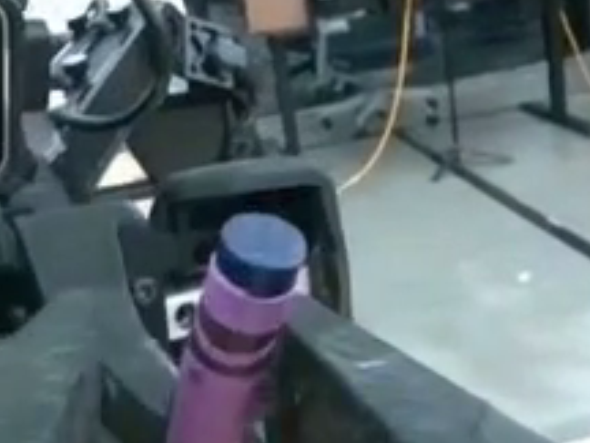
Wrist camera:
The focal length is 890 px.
A string stretched from point column 271, row 42 to point column 1, row 403 would measure 432 cm.
The distance from point column 553, row 80 to point column 50, row 438 is 497 cm.
Point column 553, row 80 is at a depth of 481 cm.
In this image, point column 271, row 42 is behind point column 50, row 438 by roughly 424 cm.
From the viewpoint of this photo, point column 419, row 288 is 320 cm away.
For point column 72, row 302 versus point column 228, row 157, closer to the camera is point column 72, row 302.
